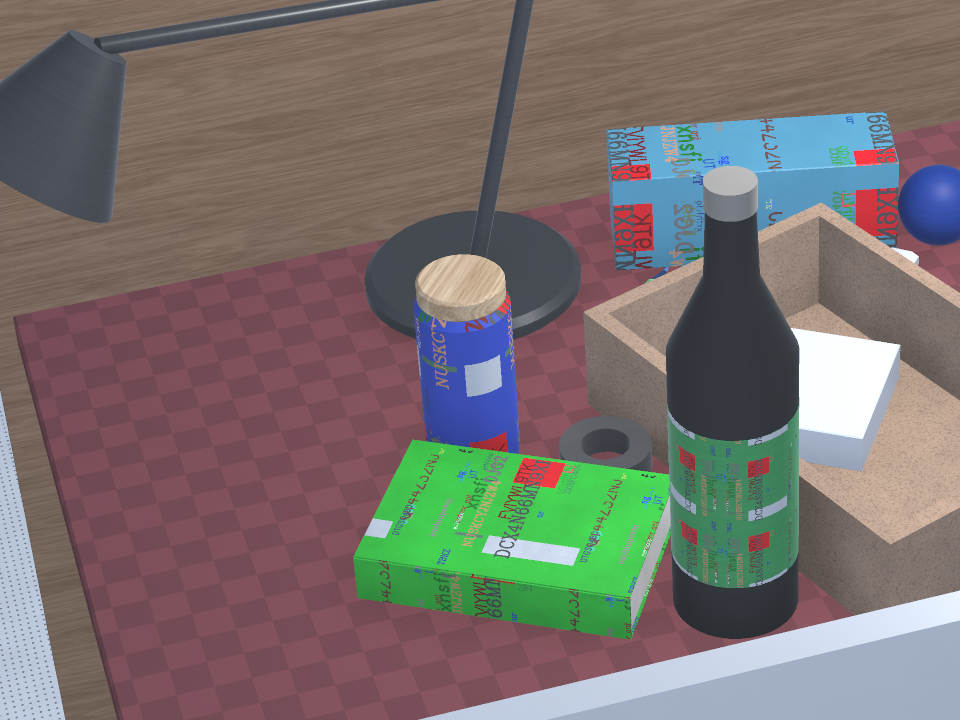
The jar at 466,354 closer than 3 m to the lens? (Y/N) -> Y.
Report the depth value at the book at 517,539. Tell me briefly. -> Approximately 1.79 m.
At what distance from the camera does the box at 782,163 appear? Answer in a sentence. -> I'd say 2.03 m.
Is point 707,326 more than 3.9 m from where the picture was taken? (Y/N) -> N.
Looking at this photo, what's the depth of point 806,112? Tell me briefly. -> Somewhere near 2.51 m.
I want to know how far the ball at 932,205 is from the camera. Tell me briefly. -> Around 2.03 m.
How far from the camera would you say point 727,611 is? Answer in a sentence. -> Its depth is about 1.74 m.
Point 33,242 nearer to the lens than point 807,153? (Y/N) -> N.
